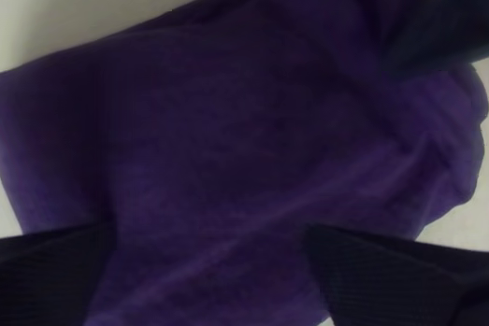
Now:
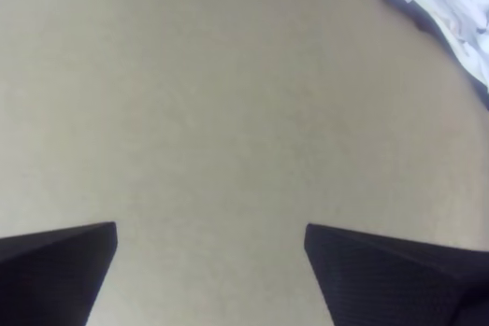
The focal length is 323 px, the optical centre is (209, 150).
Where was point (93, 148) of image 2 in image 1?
out of view
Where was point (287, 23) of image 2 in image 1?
out of view
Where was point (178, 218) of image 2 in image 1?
hidden
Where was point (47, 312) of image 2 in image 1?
on the gripper
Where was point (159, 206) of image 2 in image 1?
hidden
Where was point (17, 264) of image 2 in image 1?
on the gripper
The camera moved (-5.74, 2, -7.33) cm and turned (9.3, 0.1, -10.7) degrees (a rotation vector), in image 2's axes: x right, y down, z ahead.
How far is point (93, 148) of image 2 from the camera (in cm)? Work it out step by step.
In image 1: out of view, so can't triangulate
Depth by eye ≈ 21.4 cm
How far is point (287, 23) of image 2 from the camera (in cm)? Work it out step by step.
In image 1: out of view, so can't triangulate
Depth by eye ≈ 29.5 cm
